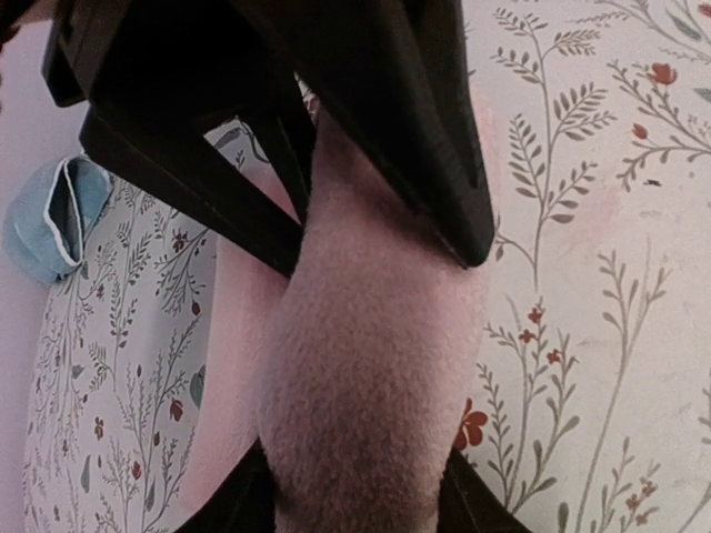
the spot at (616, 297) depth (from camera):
8.8 centimetres.
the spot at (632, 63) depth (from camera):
10.3 centimetres.
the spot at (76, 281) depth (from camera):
29.7 centimetres.
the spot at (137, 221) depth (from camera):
25.3 centimetres.
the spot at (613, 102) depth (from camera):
10.4 centimetres.
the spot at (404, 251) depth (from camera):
7.2 centimetres.
